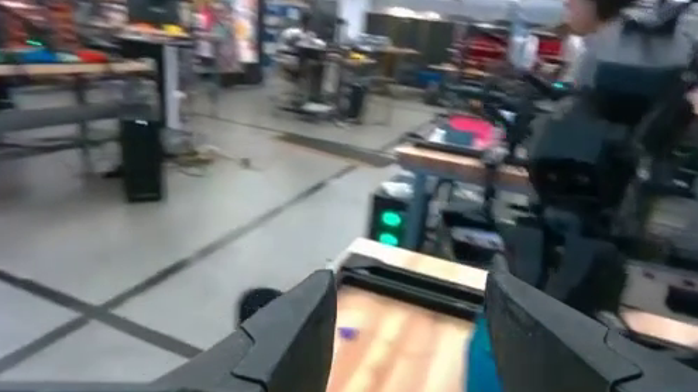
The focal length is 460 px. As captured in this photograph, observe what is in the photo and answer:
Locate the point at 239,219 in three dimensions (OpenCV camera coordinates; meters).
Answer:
(-0.726, 0.157, 3.078)

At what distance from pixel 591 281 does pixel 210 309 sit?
80.40 inches

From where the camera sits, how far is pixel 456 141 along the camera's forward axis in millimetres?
1903

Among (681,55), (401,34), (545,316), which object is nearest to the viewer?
(545,316)

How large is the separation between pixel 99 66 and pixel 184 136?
0.972 meters

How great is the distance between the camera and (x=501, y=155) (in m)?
1.716

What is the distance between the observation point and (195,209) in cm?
316.6

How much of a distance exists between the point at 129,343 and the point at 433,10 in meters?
4.750

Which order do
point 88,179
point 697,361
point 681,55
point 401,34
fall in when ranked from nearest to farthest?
point 681,55
point 697,361
point 88,179
point 401,34

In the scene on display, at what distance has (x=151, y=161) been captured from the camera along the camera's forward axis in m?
3.165

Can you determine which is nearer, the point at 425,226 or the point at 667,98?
the point at 667,98

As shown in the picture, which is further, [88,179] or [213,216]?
[88,179]

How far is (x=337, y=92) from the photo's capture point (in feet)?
19.104

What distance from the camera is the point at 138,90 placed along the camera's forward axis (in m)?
4.028

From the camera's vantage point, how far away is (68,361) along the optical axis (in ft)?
5.563

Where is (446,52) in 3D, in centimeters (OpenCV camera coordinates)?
(113.8, -166.2, 532.8)

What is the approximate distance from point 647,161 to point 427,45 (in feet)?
17.738

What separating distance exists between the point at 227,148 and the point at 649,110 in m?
4.548

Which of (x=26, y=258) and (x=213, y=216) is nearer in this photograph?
(x=26, y=258)

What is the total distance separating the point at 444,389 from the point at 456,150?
1.340 m

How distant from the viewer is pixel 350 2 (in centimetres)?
553.2

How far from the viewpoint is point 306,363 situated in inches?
3.03

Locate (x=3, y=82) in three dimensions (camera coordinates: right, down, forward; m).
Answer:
(-2.136, -0.700, 2.956)
